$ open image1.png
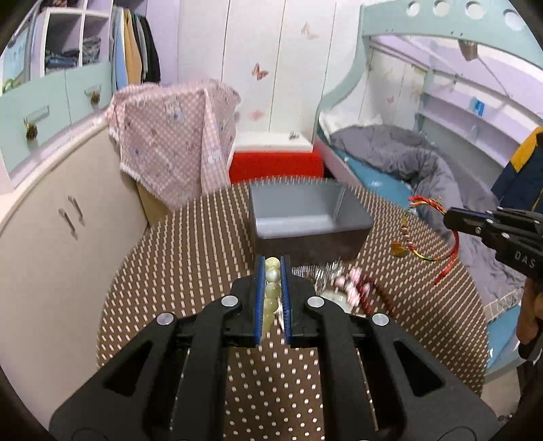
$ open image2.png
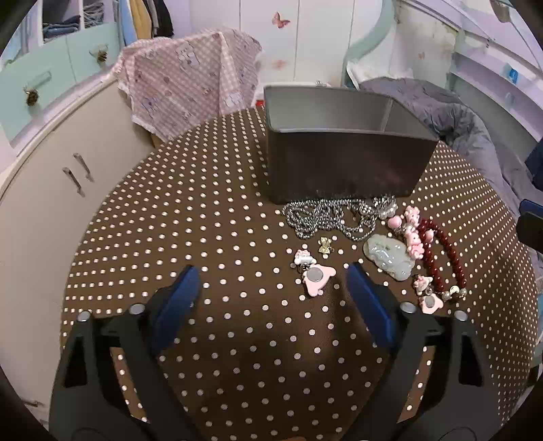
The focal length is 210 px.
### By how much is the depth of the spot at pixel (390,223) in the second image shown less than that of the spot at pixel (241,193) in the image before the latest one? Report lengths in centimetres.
22.4

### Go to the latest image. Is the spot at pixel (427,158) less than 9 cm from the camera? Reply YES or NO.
NO

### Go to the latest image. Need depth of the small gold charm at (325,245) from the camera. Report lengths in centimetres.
14.2

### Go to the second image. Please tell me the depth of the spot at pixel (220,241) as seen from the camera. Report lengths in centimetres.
14.7

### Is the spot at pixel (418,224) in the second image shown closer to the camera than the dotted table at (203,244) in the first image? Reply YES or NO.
YES

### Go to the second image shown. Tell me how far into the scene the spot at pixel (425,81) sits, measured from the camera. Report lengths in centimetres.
100.7

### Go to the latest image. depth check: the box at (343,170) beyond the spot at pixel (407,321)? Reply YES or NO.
YES

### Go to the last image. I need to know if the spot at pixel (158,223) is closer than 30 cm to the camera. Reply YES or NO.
YES

